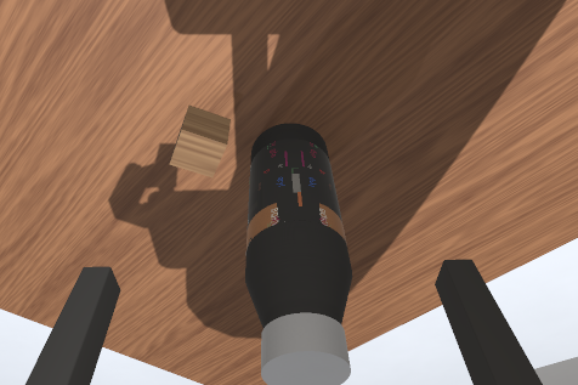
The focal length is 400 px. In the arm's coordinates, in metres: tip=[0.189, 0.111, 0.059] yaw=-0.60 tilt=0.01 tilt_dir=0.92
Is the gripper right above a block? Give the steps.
Block: pixel (200, 141)
Spot straight below the gripper: (271, 88)
Error right in the image ≈ -0.035 m
Error up in the image ≈ -0.016 m
Image right, in the arm's axes = (cos(yaw), sin(yaw)) = (cos(-0.60), sin(-0.60)) = (0.825, -0.565)
Image up, in the arm's axes = (-sin(yaw), cos(yaw)) = (0.565, 0.825)
Move = error right × image right + error up × image up = -0.035 × (0.825, -0.565) + (-0.016) × (0.565, 0.825) = (-0.038, 0.007) m
Target = tip + move = (0.189, 0.111) + (-0.038, 0.007) = (0.151, 0.118) m
Distance to move = √((-0.038)² + 0.007²) = 0.039 m
Lined up (within 0.02 m)? 0.039 ≥ 0.02, so no
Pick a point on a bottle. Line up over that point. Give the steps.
Bottle: pixel (298, 259)
Spot straight below the gripper: (271, 88)
Error right in the image ≈ 0.008 m
Error up in the image ≈ -0.024 m
Image right, in the arm's axes = (cos(yaw), sin(yaw)) = (cos(-0.60), sin(-0.60)) = (0.825, -0.565)
Image up, in the arm's axes = (-sin(yaw), cos(yaw)) = (0.565, 0.825)
Move = error right × image right + error up × image up = 0.008 × (0.825, -0.565) + (-0.024) × (0.565, 0.825) = (-0.007, -0.024) m
Target = tip + move = (0.189, 0.111) + (-0.007, -0.024) = (0.182, 0.087) m
Distance to move = √((-0.007)² + (-0.024)²) = 0.025 m
Already lined up (within 0.02 m)? 0.025 ≥ 0.02, so no
